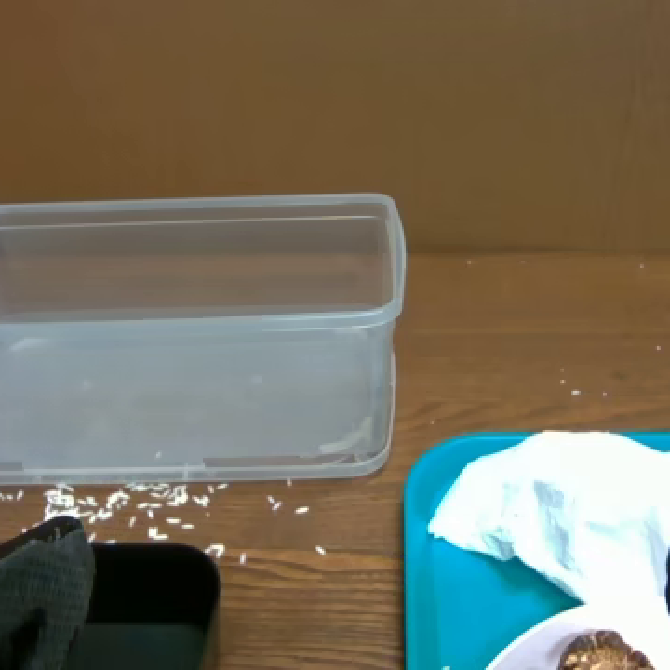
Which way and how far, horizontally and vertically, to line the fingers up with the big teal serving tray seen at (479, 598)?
right: 4.3cm, down: 15.0cm

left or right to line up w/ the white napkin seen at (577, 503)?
right

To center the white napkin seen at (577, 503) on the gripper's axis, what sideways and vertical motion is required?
right: 8.5cm, down: 10.9cm

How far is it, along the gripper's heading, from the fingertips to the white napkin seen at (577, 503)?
13.4cm

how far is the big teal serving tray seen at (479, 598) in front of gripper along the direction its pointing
11.9cm

